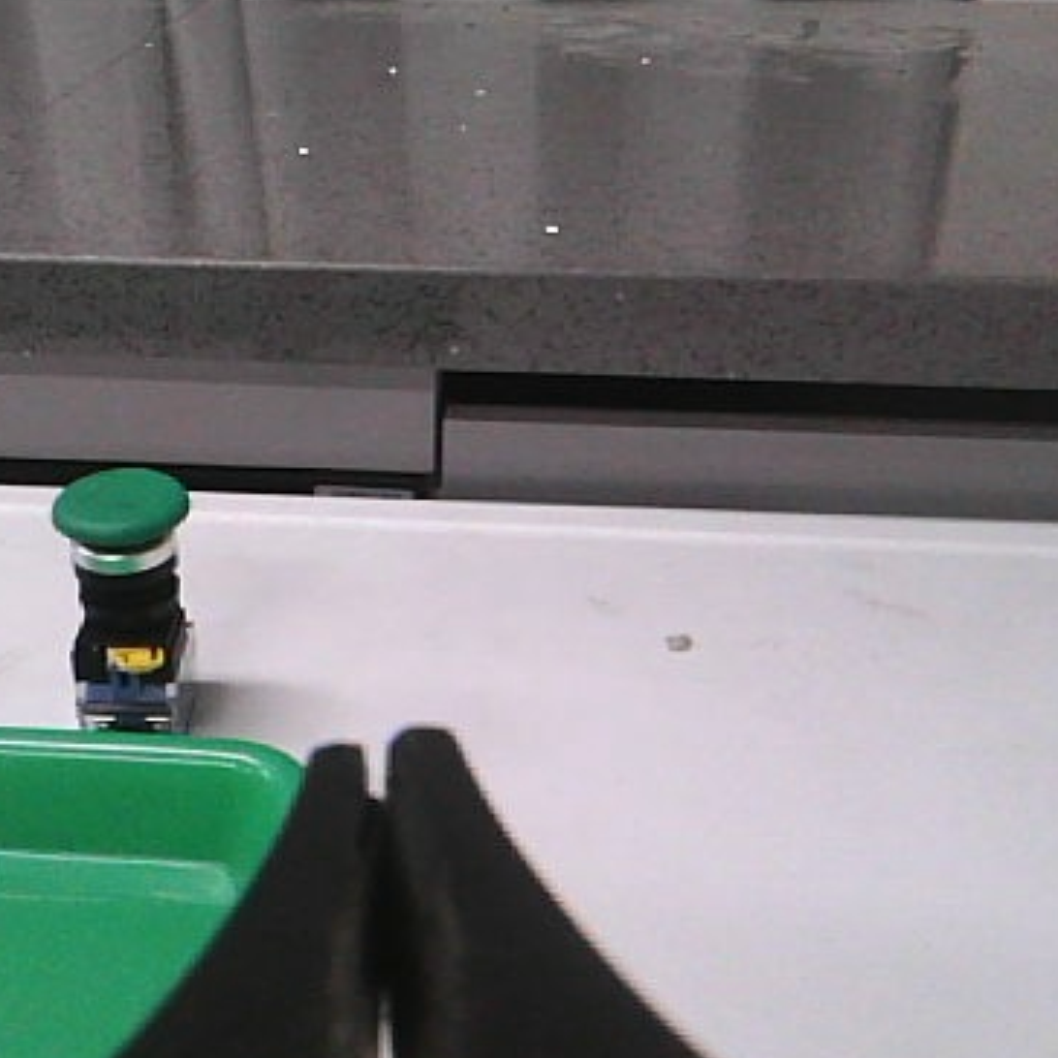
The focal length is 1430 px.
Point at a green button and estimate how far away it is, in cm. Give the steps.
Pixel: (117, 510)
Endpoints: (53, 508), (187, 508)
Size in pixels = 187 - 53 = 134 px
True size ~ 3.6 cm
Depth = focal length * true size / size in pixels = 1430 * 3.6 / 134 = 38.4 cm
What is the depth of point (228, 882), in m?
0.371
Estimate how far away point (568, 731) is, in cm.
42.7
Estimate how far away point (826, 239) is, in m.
0.533
